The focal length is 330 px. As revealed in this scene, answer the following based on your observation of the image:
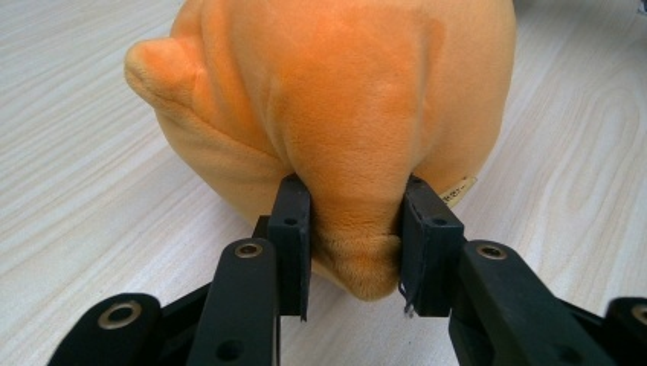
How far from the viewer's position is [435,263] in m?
0.07

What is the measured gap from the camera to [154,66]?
0.09 m

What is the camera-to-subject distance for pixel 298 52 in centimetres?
8.9

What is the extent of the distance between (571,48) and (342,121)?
0.887 ft

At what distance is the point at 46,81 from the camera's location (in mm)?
215

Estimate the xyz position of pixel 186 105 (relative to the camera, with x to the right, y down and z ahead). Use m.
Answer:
(-0.039, -0.022, 0.095)

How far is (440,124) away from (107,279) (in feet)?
0.48

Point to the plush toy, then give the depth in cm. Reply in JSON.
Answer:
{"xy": [351, 115], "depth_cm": 7.8}

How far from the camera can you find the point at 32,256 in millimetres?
147

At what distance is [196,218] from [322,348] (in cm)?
8.3

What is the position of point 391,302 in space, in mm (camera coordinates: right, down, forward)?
(29, 50, 139)

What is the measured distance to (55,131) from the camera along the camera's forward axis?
7.47 inches

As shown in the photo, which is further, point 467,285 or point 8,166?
point 8,166

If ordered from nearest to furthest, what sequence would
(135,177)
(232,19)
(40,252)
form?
(232,19) → (40,252) → (135,177)

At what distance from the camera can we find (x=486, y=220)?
163 millimetres

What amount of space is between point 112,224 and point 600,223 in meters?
0.24

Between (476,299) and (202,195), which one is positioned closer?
(476,299)

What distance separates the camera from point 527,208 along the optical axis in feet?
0.55
